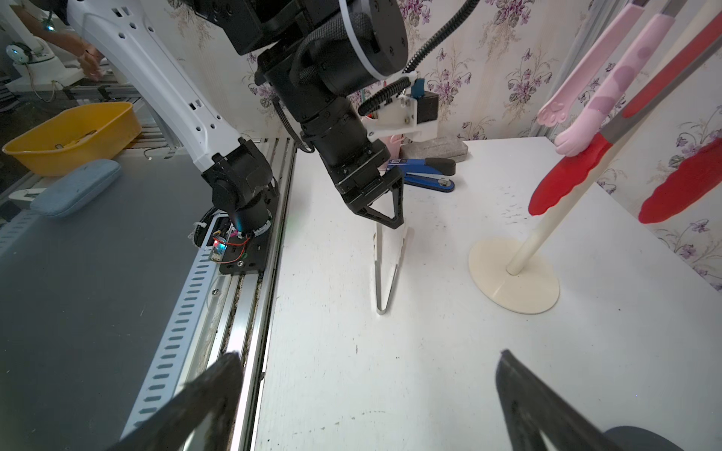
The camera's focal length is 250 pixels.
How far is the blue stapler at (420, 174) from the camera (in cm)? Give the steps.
True size ≈ 5.6 cm
Edges: (420, 186), (421, 159)
Size in pixels = √((421 - 420)² + (186 - 159)²) = 27 px
Distance from the camera = focal length × true size / size in pixels = 250 × 5.6 / 27 = 51.9 cm
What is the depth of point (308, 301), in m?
0.383
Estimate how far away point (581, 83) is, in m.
0.236
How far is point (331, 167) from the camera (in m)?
0.275
